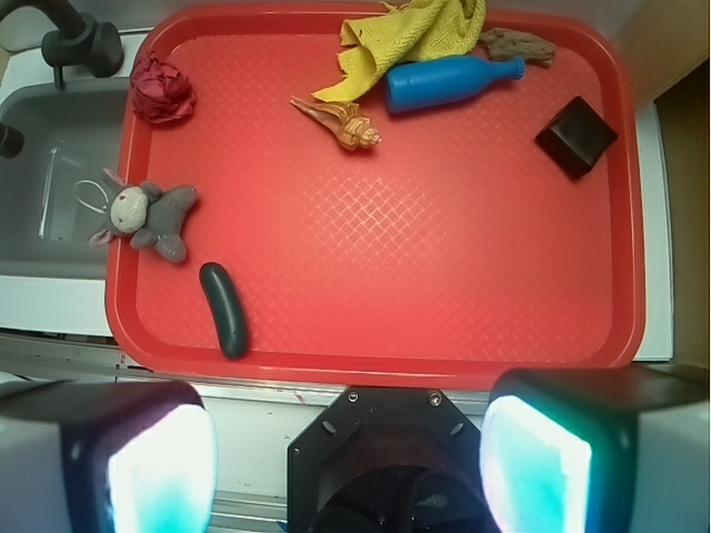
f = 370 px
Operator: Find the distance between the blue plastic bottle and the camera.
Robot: 27.5 centimeters.
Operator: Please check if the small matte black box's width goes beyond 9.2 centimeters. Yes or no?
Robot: No.
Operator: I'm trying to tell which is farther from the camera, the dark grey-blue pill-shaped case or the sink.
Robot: The sink.
